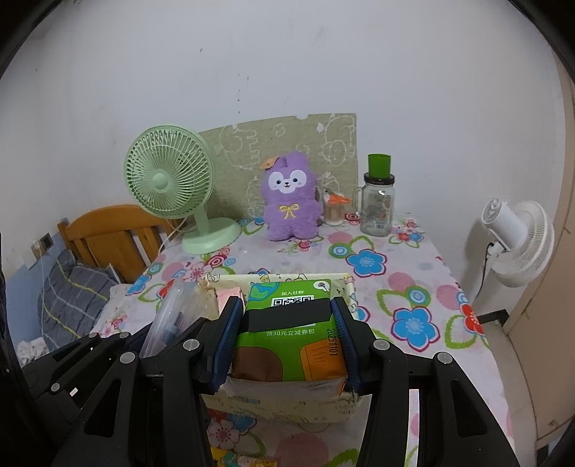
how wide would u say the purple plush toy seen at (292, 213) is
Around 0.12 meters.
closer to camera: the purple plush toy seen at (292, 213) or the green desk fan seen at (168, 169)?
The green desk fan.
